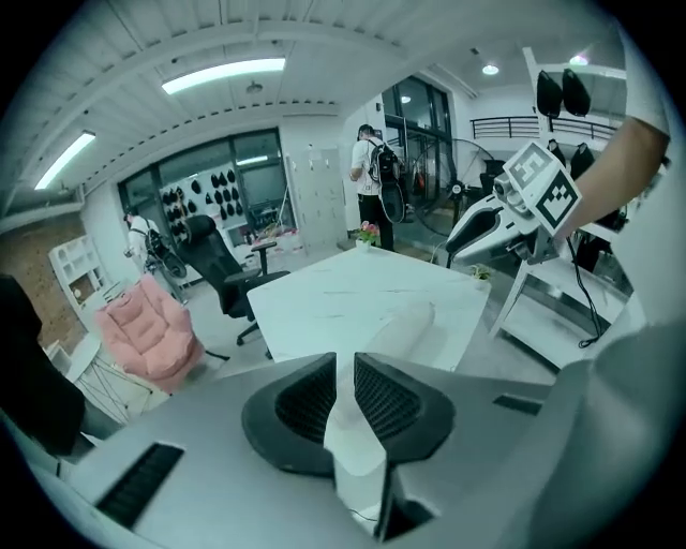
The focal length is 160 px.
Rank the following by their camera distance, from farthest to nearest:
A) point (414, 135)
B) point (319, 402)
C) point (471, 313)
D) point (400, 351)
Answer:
point (414, 135)
point (471, 313)
point (400, 351)
point (319, 402)

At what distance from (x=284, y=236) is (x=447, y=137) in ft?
20.114

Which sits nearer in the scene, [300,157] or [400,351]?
[400,351]

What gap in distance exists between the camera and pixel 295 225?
10.852ft

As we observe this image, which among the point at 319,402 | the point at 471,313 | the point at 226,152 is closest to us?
the point at 319,402

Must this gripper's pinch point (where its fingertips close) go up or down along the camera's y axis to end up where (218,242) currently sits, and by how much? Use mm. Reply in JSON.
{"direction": "up", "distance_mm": 314}

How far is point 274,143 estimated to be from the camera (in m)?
2.578

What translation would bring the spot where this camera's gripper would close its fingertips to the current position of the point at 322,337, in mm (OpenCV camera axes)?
(-64, 110, 289)

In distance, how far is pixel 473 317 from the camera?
0.377m

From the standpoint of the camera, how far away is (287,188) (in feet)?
9.881

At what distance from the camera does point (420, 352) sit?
32.2 centimetres

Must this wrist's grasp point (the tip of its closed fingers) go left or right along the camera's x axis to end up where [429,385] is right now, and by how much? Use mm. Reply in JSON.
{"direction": "right", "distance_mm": 31}

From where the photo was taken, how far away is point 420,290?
52.8cm

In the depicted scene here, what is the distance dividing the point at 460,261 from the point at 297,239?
3004mm

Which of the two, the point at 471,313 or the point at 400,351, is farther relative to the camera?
the point at 471,313

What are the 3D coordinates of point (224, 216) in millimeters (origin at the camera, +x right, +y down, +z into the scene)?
(-2389, -1168, 2708)

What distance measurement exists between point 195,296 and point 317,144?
3.534 meters

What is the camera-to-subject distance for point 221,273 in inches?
41.27

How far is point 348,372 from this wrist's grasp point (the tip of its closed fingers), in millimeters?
244

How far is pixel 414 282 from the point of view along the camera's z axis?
573 millimetres

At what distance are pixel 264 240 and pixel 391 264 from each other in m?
2.878

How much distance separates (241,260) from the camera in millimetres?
2869

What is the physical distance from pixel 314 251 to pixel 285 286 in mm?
2566

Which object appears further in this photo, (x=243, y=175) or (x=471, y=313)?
(x=243, y=175)

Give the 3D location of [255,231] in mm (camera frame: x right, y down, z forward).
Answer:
(-1851, -907, 3090)

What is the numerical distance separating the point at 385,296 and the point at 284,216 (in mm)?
3282

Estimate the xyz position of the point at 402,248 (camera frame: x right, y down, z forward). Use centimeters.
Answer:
(88.7, -39.4, 234.7)
